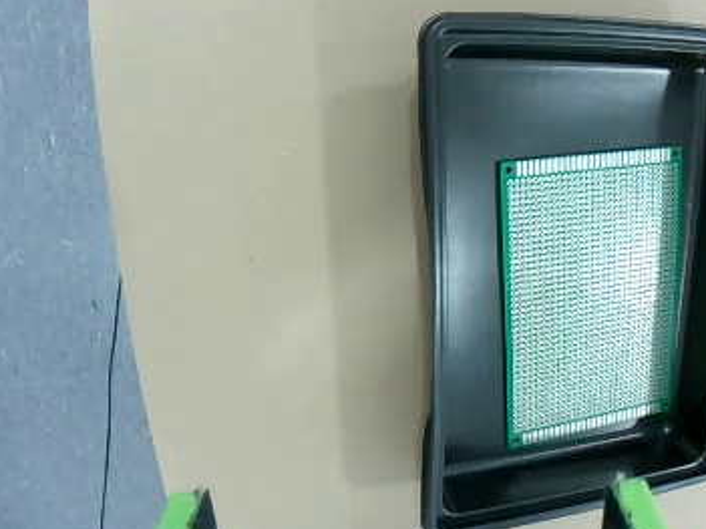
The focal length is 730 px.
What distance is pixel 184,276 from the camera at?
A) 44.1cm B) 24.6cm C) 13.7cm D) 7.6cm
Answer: B
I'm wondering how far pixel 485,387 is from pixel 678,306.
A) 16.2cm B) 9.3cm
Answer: B
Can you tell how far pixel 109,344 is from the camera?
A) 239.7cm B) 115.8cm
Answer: B
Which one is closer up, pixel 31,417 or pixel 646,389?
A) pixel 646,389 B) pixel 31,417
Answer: A
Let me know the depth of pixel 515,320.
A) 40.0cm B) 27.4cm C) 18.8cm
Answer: B
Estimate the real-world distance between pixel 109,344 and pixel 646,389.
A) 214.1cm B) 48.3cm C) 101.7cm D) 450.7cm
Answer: C
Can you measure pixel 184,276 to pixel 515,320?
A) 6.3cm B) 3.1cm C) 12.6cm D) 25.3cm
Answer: C
